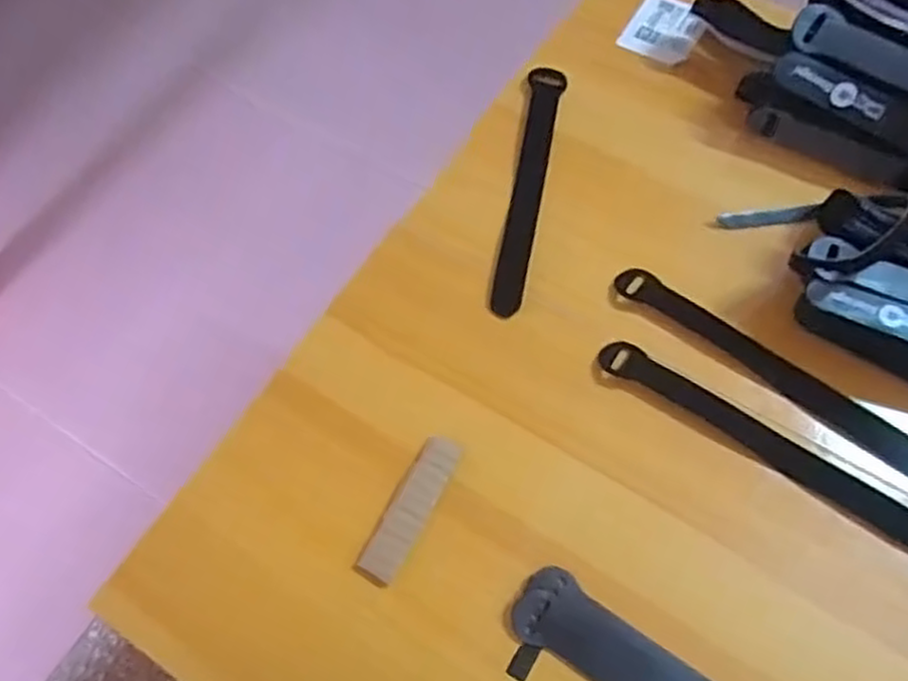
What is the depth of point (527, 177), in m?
0.468
